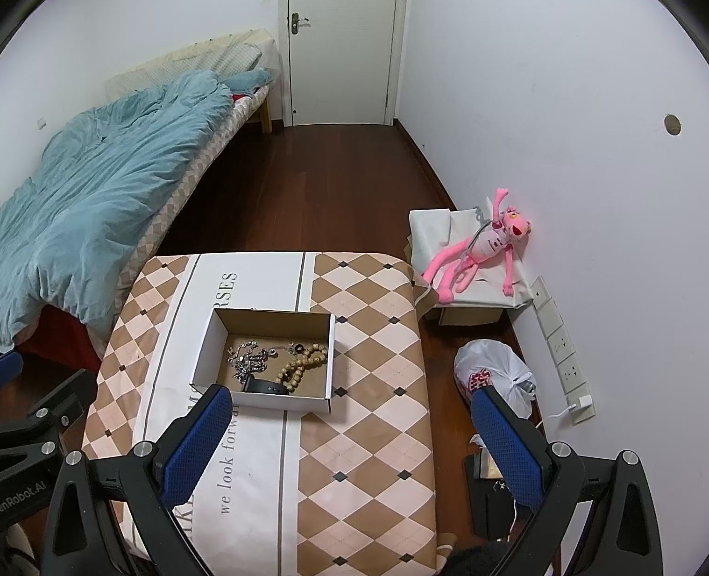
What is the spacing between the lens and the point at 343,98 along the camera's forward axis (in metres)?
2.028

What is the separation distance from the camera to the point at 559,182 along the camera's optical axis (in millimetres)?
614

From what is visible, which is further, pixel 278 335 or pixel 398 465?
pixel 278 335

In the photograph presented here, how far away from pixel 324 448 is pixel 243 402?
0.127 m

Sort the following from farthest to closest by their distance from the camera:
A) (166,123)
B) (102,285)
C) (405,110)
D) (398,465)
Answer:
(405,110) > (166,123) > (102,285) > (398,465)

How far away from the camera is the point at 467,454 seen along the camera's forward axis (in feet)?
2.311

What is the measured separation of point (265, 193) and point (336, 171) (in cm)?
45.9

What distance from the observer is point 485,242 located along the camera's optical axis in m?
0.861

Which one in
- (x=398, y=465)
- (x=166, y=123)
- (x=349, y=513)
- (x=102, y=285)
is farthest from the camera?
(x=166, y=123)

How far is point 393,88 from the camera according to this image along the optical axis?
198.0 cm

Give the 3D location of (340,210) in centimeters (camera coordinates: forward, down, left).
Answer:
(140.1, -38.4, 7.0)

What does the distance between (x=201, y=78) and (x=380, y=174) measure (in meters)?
1.268

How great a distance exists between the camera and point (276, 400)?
323 mm

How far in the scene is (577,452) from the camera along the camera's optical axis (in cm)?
50.6

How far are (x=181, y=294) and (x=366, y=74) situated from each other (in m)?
2.262

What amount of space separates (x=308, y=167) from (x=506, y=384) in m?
1.588

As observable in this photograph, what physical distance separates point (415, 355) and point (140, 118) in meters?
1.881

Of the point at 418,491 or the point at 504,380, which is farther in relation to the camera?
the point at 504,380

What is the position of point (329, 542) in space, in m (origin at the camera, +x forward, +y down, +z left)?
(0.252, 0.313, 0.031)

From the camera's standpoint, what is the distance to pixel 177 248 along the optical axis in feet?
3.918

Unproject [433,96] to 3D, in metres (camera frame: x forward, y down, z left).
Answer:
(1.380, -1.131, -0.462)

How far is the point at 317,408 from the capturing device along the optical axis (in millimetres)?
349

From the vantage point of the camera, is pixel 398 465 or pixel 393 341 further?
pixel 393 341
